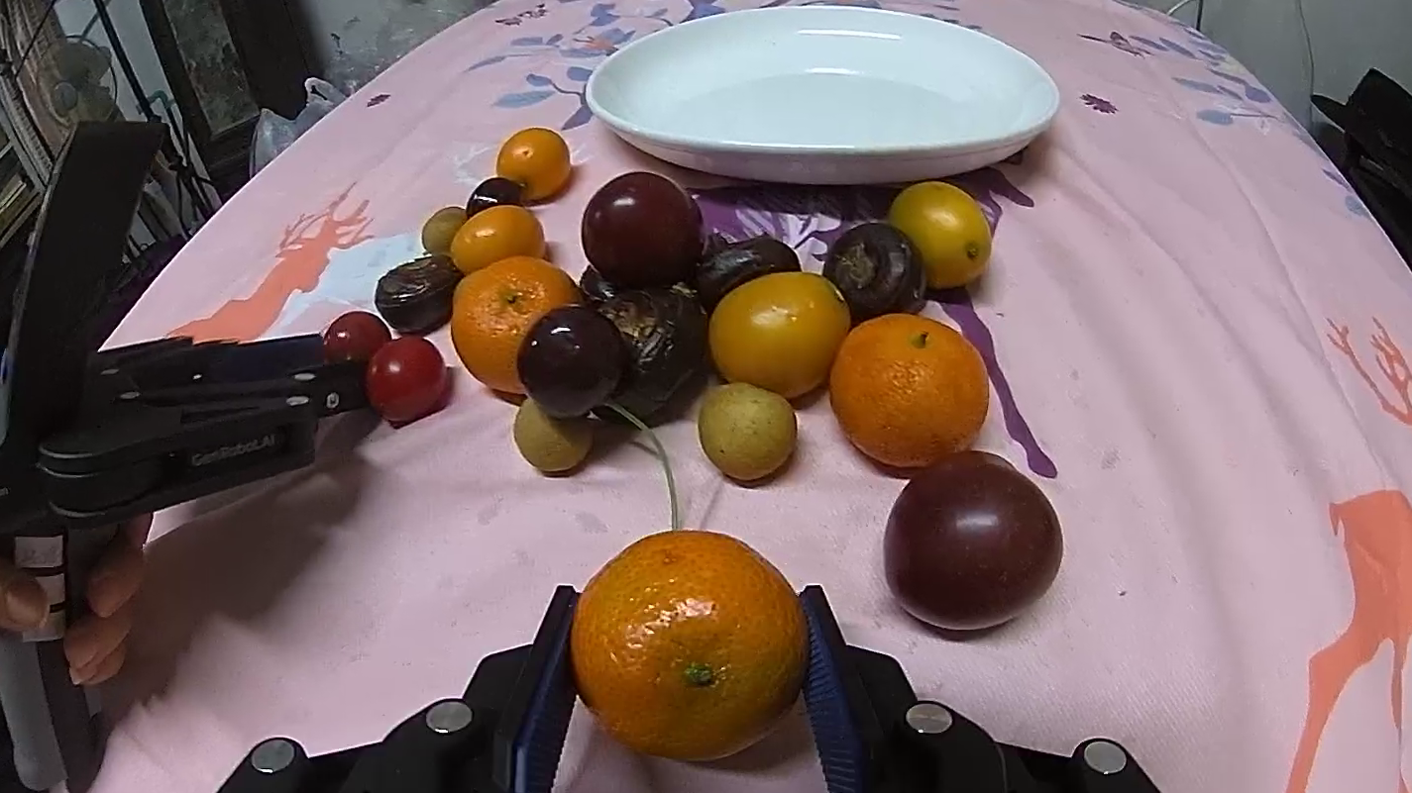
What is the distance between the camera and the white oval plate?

roughly 0.311 m

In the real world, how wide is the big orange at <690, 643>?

roughly 0.041 m

